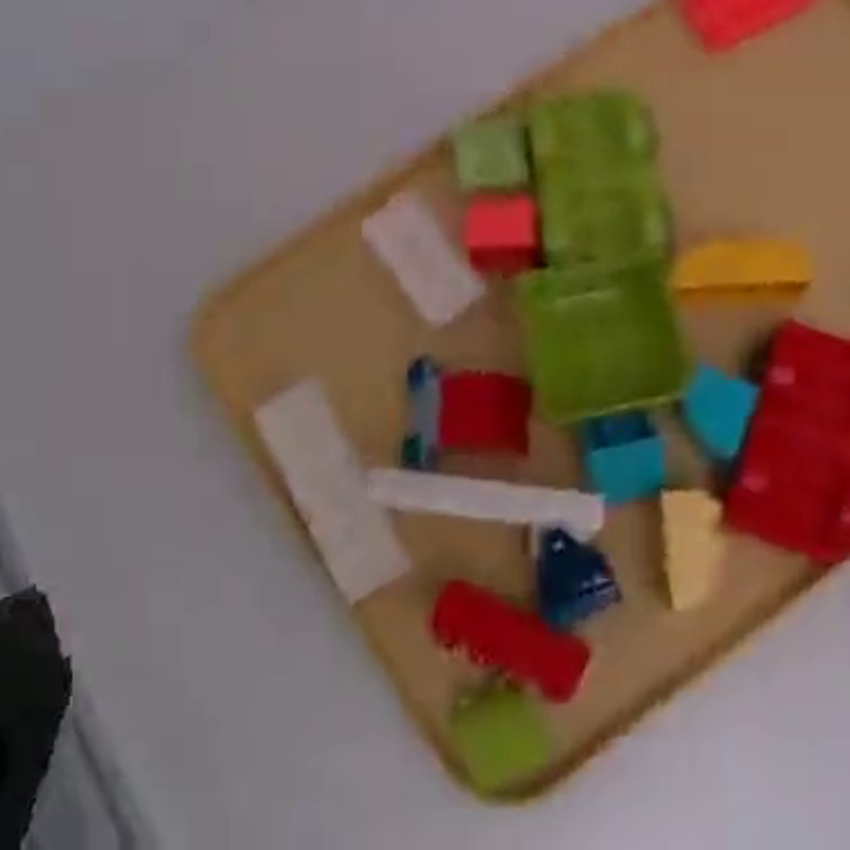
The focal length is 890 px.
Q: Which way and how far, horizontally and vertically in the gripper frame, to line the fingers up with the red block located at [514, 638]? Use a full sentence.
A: The alignment correction needed for the red block located at [514, 638] in the gripper's own frame is 0.4in to the right and 7.9in down.
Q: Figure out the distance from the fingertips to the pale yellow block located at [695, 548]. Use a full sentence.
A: The distance separating the pale yellow block located at [695, 548] from the fingertips is 11.3in.
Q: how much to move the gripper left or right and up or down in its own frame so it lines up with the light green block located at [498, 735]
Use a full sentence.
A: To line the gripper up with the light green block located at [498, 735] in its own frame, it should move 0.1in to the right and 9.1in down.
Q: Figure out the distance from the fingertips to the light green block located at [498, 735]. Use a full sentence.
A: The distance separating the light green block located at [498, 735] from the fingertips is 11.3in.
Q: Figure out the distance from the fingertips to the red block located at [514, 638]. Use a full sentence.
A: The distance separating the red block located at [514, 638] from the fingertips is 10.9in.
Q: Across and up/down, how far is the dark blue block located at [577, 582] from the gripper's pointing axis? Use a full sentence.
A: The in-plane displacement from the gripper axis to the dark blue block located at [577, 582] amounts to 1.4in to the right and 7.1in down.
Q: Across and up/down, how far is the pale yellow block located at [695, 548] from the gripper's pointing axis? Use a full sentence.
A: To center the pale yellow block located at [695, 548] on the tool axis, the gripper moves 3.3in to the right and 6.8in down.
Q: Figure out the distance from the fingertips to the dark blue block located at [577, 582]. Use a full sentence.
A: The distance separating the dark blue block located at [577, 582] from the fingertips is 10.8in.
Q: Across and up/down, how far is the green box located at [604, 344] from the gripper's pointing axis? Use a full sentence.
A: In gripper coordinates, pointing the fingers straight at the green box located at [604, 344] calls for a shift of 1.9in to the right and 4.2in down.
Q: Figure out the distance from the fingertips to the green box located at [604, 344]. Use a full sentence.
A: The distance separating the green box located at [604, 344] from the fingertips is 11.5in.
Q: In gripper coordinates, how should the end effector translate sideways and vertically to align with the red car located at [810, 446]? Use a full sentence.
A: In the end effector's frame, pointing the fingers straight at the red car located at [810, 446] calls for a shift of 5.4in to the right and 5.6in down.
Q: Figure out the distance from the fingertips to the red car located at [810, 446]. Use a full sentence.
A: The distance separating the red car located at [810, 446] from the fingertips is 12.3in.
